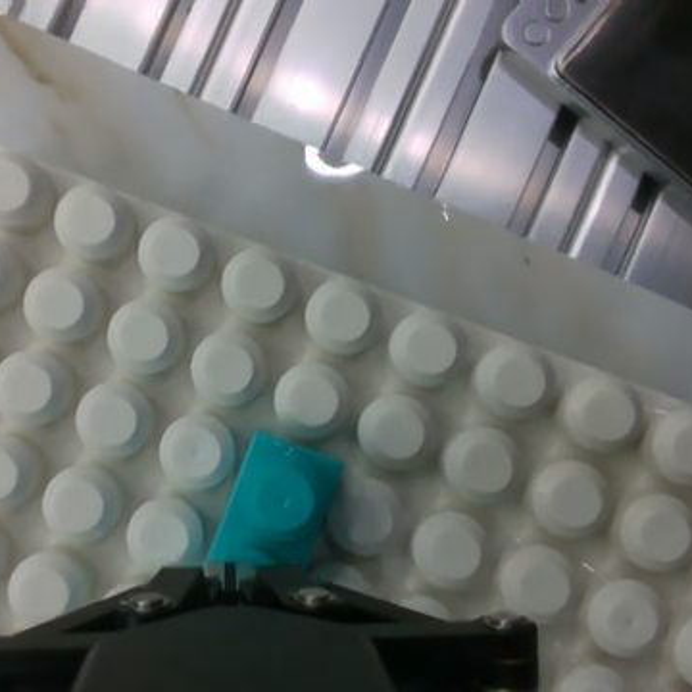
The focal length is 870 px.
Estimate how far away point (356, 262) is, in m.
0.345
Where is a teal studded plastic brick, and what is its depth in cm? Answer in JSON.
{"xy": [285, 489], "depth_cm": 27.1}
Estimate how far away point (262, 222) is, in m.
0.346
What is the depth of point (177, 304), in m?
0.316
